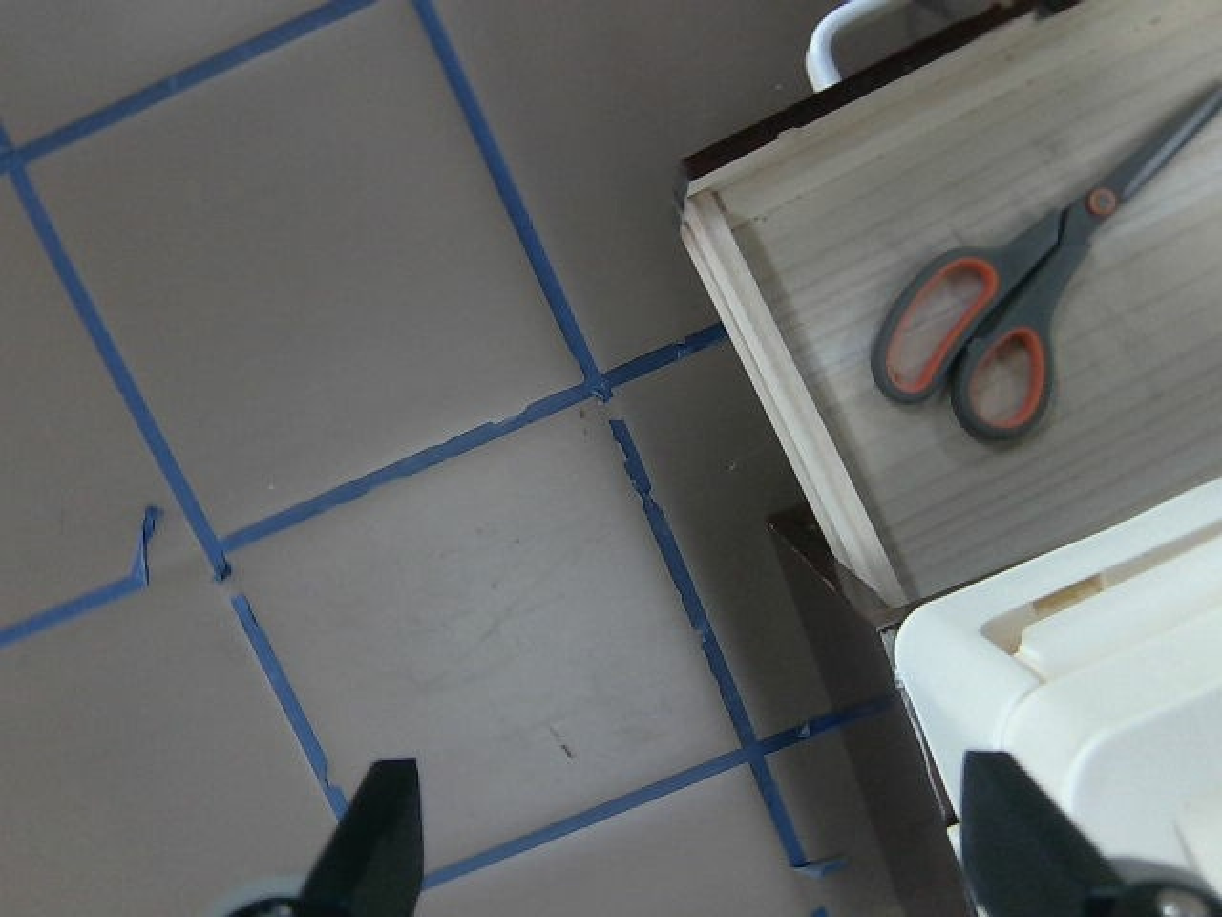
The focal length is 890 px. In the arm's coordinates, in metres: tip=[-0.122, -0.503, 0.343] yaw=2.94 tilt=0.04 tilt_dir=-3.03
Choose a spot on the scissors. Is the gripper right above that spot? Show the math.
Scissors: pixel (995, 323)
Spot straight below the gripper: (622, 500)
Gap right in the image ≈ 0.164 m
Gap up in the image ≈ 0.091 m
Image right, in the arm's axes = (cos(yaw), sin(yaw)) = (cos(2.94), sin(2.94)) = (-0.980, 0.200)
Image up, in the arm's axes = (-sin(yaw), cos(yaw)) = (-0.200, -0.980)
Move = gap right × image right + gap up × image up = 0.164 × (-0.980, 0.200) + 0.091 × (-0.200, -0.980) = (-0.179, -0.056) m
Goal = tip + move = (-0.122, -0.503) + (-0.179, -0.056) = (-0.301, -0.559) m
Distance to move = √((-0.179)² + (-0.056)²) = 0.188 m
Lined up (within 0.02 m)? 0.188 ≥ 0.02, so no
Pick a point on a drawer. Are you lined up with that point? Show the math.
Drawer: pixel (766, 363)
Spot straight below the gripper: (622, 500)
Gap right in the image ≈ 0.061 m
Gap up in the image ≈ 0.075 m
Image right, in the arm's axes = (cos(yaw), sin(yaw)) = (cos(2.94), sin(2.94)) = (-0.980, 0.200)
Image up, in the arm's axes = (-sin(yaw), cos(yaw)) = (-0.200, -0.980)
Move = gap right × image right + gap up × image up = 0.061 × (-0.980, 0.200) + 0.075 × (-0.200, -0.980) = (-0.075, -0.061) m
Goal = tip + move = (-0.122, -0.503) + (-0.075, -0.061) = (-0.197, -0.564) m
Distance to move = √((-0.075)² + (-0.061)²) = 0.097 m
Lined up (within 0.02 m)? 0.097 ≥ 0.02, so no
